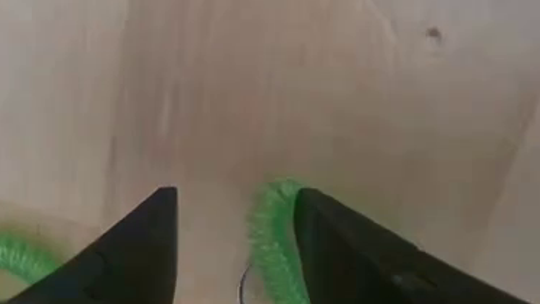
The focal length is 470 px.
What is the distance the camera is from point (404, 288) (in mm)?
68

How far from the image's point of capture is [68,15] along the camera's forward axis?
4.50 inches

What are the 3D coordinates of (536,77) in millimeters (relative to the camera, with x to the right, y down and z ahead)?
(59, -17, 114)

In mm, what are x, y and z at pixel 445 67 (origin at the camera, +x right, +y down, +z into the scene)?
(39, -19, 115)

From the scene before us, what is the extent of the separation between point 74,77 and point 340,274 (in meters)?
0.083

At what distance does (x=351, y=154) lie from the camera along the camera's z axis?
12.1cm

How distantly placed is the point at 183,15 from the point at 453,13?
62mm

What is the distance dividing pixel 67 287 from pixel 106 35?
75mm

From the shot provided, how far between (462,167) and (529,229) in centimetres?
2.2

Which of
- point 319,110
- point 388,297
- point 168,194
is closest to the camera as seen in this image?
point 388,297

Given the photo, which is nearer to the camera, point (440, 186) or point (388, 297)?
point (388, 297)

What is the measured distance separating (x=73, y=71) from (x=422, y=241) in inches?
3.96

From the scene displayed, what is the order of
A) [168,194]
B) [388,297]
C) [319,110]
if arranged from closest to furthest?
[388,297] < [168,194] < [319,110]

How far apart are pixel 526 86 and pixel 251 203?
0.069m

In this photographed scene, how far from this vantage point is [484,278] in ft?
0.421

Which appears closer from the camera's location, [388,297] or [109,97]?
[388,297]

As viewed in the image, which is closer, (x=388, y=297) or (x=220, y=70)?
(x=388, y=297)

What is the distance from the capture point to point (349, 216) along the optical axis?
0.307 feet

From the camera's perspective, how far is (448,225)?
0.410 feet

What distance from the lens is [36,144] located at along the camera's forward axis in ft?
0.408

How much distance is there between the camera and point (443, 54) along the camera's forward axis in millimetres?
114

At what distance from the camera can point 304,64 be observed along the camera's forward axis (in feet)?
0.379

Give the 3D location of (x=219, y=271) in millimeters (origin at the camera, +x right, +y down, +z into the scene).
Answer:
(-15, 34, 132)
